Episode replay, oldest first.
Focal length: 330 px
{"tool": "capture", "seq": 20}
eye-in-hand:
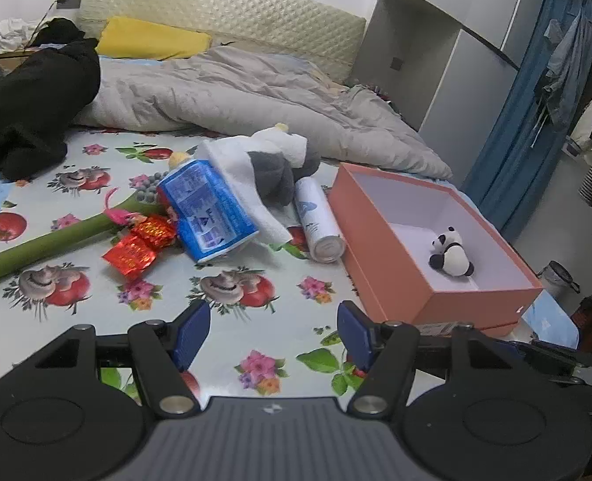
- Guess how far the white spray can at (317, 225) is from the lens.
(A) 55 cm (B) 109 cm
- (A) 55 cm
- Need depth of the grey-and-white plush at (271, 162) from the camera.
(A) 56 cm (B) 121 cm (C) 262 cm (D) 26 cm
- (A) 56 cm
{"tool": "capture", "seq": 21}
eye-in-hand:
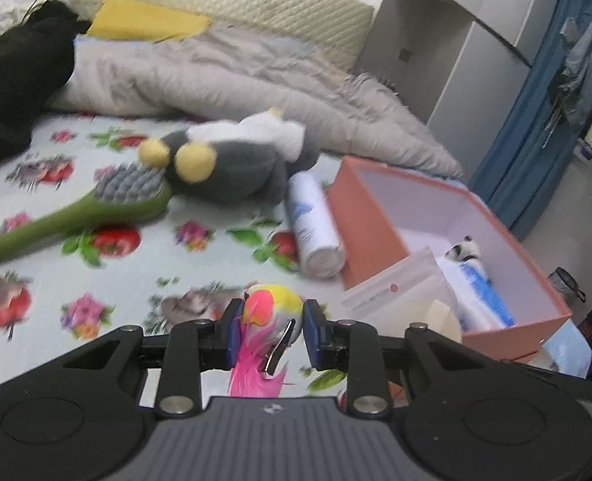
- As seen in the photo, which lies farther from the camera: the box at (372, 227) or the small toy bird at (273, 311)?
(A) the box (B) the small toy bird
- (A) the box
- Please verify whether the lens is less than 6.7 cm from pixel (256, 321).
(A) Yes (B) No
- (B) No
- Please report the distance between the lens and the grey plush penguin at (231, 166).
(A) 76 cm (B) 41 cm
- (B) 41 cm
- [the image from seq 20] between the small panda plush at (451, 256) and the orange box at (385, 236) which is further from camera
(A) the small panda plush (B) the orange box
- (A) the small panda plush
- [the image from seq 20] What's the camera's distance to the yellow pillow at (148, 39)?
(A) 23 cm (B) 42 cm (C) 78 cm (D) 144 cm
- (D) 144 cm
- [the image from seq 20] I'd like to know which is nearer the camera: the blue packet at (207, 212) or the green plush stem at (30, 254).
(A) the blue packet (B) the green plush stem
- (B) the green plush stem
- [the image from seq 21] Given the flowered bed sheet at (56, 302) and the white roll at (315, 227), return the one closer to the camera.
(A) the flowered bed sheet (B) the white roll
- (A) the flowered bed sheet
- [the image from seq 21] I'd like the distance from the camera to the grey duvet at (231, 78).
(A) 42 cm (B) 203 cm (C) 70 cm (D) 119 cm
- (C) 70 cm
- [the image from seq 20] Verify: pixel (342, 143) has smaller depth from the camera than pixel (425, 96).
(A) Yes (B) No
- (A) Yes
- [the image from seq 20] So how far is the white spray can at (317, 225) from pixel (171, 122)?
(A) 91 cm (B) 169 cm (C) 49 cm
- (C) 49 cm
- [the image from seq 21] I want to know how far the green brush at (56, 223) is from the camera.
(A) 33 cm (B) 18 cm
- (A) 33 cm
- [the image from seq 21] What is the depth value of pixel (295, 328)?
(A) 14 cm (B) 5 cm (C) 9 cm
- (A) 14 cm
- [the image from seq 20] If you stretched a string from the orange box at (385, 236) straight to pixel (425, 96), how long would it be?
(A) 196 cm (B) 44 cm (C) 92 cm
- (A) 196 cm
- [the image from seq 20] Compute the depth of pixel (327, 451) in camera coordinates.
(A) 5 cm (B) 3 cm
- (A) 5 cm
